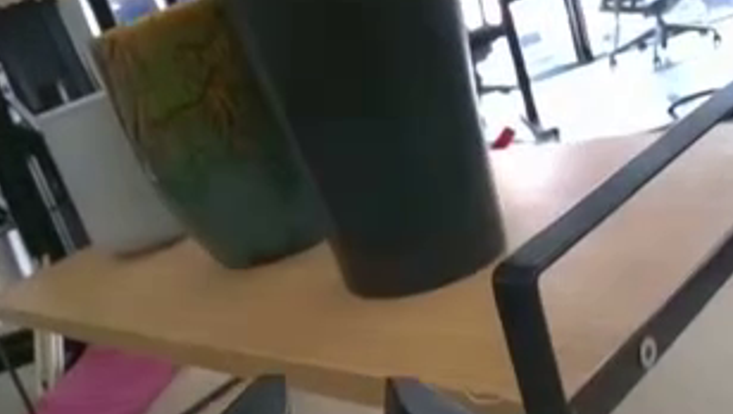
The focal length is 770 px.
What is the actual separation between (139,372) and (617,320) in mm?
522

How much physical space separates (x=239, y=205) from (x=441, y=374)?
0.148 meters

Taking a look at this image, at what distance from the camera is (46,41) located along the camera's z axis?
494.6cm

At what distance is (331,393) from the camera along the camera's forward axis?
0.746 feet

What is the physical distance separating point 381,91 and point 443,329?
0.072 metres

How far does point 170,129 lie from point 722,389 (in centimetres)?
29.8

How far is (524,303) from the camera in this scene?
0.586 feet

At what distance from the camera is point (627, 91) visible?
476.1 cm

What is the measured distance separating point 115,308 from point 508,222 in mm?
183

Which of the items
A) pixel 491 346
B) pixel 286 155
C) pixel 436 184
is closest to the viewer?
pixel 491 346

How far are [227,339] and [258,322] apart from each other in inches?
0.51

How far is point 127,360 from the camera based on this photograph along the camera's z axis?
0.670 metres

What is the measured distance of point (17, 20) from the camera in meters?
4.906

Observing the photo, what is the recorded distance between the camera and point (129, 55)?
0.300 meters

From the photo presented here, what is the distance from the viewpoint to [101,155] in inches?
16.28

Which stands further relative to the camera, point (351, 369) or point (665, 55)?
point (665, 55)

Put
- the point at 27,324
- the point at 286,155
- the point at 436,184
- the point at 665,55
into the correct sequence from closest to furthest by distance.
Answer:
the point at 436,184, the point at 286,155, the point at 27,324, the point at 665,55

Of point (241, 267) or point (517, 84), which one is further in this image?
point (517, 84)

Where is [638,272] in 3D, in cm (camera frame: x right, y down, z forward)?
(7.3, 1.8, 21.7)

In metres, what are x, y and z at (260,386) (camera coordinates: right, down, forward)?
(-0.014, 0.023, 0.096)

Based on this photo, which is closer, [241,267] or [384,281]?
[384,281]

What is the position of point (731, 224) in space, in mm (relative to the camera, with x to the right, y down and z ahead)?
(103, 6, 232)

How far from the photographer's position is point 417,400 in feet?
0.311
